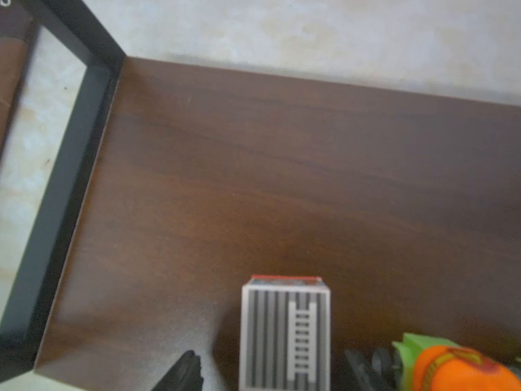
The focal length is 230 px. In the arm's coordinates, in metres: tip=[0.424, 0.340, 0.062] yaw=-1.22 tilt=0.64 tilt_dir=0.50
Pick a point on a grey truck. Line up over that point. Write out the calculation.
Grey truck: at (284, 339)
Spot straight below the gripper: (285, 351)
Offset right in the picture ~ 0.002 m
Offset up in the picture ~ 0.012 m
Picture right, in the arm's axes = (cos(yaw), sin(yaw)) = (cos(-1.22), sin(-1.22)) = (0.344, -0.939)
Picture up, in the arm's axes = (-sin(yaw), cos(yaw)) = (0.939, 0.344)
Move = offset right * picture right + offset up * picture up = 0.002 * (0.344, -0.939) + 0.012 * (0.939, 0.344) = (0.012, 0.002) m
Target = tip + move = (0.424, 0.340) + (0.012, 0.002) = (0.436, 0.342) m
Distance to move = sqrt(0.012**2 + 0.002**2) = 0.012 m
Lined up before moving (within 0.02 m)? 0.012 < 0.02, so yes
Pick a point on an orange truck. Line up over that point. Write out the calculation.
Orange truck: at (466, 379)
Spot straight below the gripper: (285, 351)
Offset right in the picture ~ 0.053 m
Offset up in the picture ~ 0.004 m
Picture right, in the arm's axes = (cos(yaw), sin(yaw)) = (cos(-1.22), sin(-1.22)) = (0.344, -0.939)
Picture up, in the arm's axes = (-sin(yaw), cos(yaw)) = (0.939, 0.344)
Move = offset right * picture right + offset up * picture up = 0.053 * (0.344, -0.939) + 0.004 * (0.939, 0.344) = (0.022, -0.048) m
Target = tip + move = (0.424, 0.340) + (0.022, -0.048) = (0.446, 0.292) m
Distance to move = sqrt(0.022**2 + (-0.048)**2) = 0.053 m
Lined up before moving (within 0.02 m)? 0.053 >= 0.02, so no
